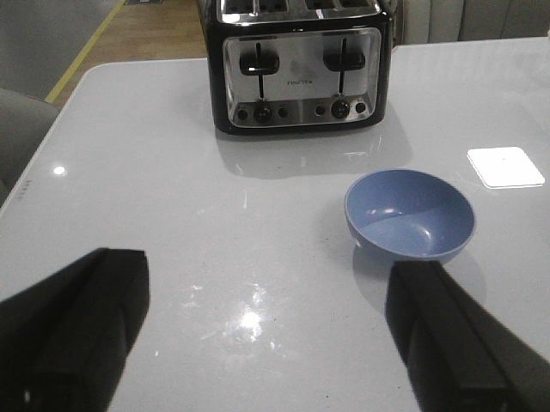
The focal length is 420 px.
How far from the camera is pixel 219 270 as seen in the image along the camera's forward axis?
0.471 metres

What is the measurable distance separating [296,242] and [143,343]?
0.196 metres

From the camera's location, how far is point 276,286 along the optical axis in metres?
0.452

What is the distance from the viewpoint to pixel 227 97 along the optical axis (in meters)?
0.612

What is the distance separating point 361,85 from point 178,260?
0.353m

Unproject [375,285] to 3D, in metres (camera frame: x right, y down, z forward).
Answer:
(0.106, 0.105, 0.448)

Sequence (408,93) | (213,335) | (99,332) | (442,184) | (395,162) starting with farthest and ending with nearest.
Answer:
(408,93) > (395,162) > (442,184) > (213,335) > (99,332)

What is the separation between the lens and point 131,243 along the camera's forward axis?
1.671ft

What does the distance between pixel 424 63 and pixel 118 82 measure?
599mm

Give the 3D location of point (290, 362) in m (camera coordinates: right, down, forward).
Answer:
(0.014, 0.161, 0.389)

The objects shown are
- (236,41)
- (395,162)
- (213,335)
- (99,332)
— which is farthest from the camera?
(395,162)

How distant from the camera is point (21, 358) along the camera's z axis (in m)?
0.069

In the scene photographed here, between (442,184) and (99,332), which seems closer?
(99,332)

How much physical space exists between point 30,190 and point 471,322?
2.081 ft

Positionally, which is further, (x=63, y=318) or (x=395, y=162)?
(x=395, y=162)

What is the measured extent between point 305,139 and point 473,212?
0.284 meters

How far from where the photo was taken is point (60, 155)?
0.651 m

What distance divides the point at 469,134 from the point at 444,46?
0.322 metres

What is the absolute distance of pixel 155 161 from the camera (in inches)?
24.79

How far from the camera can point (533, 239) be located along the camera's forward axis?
19.08 inches

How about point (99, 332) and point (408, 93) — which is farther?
point (408, 93)

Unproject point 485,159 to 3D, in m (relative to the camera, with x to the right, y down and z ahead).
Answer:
(0.295, -0.039, 0.598)

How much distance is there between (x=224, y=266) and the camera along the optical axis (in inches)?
18.73
